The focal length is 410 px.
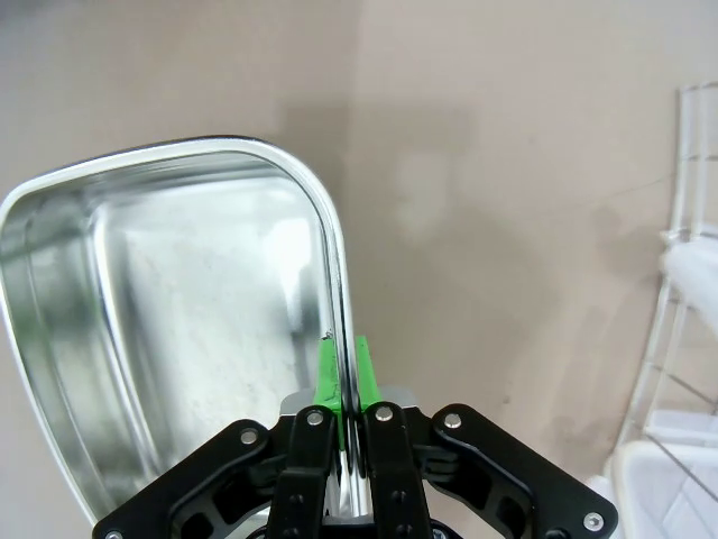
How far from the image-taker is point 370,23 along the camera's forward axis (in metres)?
0.153

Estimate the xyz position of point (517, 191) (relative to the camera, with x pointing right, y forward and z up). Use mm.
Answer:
(68, 169, 37)

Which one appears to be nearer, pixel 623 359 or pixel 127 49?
pixel 127 49

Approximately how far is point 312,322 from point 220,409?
0.220 feet

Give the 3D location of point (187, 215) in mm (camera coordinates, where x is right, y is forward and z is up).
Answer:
(-74, 160, 26)

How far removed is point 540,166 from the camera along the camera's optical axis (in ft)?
0.545

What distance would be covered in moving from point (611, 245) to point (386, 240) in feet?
0.366

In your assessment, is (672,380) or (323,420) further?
(672,380)

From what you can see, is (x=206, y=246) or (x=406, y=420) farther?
(x=206, y=246)

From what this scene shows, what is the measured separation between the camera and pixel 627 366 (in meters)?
0.186

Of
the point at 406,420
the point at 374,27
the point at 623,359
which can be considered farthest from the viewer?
the point at 623,359

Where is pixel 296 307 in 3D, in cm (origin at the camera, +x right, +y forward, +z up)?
(-2.8, 17.1, -1.3)

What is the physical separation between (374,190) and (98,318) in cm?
14.6

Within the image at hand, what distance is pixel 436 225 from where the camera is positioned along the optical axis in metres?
0.173

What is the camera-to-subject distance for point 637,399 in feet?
0.624

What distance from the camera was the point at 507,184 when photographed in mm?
168

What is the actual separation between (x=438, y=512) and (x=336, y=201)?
0.586 ft

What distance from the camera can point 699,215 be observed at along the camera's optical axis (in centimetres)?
16.8

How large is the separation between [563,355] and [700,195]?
121mm

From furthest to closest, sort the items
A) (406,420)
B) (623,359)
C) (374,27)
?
(623,359), (374,27), (406,420)

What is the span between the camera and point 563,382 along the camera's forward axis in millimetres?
188

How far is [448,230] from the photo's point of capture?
0.567 ft

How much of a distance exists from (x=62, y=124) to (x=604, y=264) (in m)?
0.286
